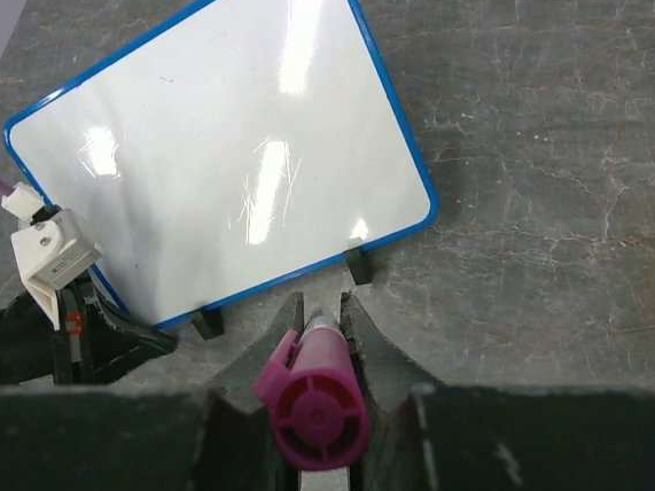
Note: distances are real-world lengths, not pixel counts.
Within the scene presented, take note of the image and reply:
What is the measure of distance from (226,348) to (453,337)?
0.203 meters

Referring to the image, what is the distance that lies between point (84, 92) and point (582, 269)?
38.9 cm

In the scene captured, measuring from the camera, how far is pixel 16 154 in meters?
0.358

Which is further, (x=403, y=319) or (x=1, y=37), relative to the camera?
(x=1, y=37)

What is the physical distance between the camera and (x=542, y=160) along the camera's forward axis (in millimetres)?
347

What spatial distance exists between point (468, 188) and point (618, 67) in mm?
144

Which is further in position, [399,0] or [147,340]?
[399,0]

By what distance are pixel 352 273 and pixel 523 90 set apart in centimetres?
20.4

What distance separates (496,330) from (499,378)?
34 mm

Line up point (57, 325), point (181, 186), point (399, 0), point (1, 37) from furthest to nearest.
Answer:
point (1, 37), point (399, 0), point (181, 186), point (57, 325)

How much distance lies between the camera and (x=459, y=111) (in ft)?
1.240

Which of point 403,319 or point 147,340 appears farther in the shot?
point 147,340

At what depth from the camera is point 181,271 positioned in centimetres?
37.3

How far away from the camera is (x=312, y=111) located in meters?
0.322

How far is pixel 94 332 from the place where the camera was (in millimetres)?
349

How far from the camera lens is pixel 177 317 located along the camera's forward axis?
1.278 feet

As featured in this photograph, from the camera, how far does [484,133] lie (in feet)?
1.204

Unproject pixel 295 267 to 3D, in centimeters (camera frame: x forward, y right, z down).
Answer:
(36.2, -2.6, 1.8)

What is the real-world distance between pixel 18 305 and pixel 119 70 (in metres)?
0.185

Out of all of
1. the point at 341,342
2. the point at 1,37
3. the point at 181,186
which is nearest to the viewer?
the point at 341,342

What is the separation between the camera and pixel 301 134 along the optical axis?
1.076ft

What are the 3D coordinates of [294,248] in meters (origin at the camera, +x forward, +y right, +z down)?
(0.357, -0.026, 0.002)

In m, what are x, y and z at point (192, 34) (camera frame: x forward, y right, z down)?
(0.308, -0.093, -0.145)
